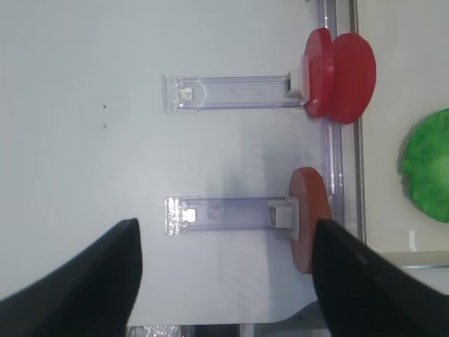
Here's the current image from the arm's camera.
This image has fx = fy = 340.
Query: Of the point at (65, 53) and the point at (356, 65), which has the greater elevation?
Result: The point at (356, 65) is higher.
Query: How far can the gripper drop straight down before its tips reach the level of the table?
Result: I'd estimate 24.1 centimetres.
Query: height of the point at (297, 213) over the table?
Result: It's 5.9 centimetres up.
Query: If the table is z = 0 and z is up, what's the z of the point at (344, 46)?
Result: It's 5.5 centimetres up.
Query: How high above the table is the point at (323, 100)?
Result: Its height is 6.9 centimetres.
